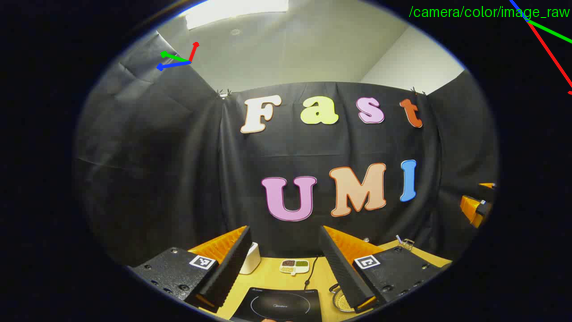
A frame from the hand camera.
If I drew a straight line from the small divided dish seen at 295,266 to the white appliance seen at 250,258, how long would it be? Around 24.0 cm.
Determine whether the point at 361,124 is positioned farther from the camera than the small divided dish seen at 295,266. Yep.
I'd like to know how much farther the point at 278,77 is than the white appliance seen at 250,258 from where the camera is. Around 131.2 cm.
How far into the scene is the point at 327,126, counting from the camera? Around 77.1 cm.
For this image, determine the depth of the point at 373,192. Around 65.2 cm.
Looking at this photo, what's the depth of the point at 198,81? Around 63.8 cm.
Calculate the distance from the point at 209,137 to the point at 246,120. Around 27.0 cm.
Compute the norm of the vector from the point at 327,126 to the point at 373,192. Around 49.3 cm.
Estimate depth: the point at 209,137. Around 76.8 cm.
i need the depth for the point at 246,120 Around 86.1 cm.
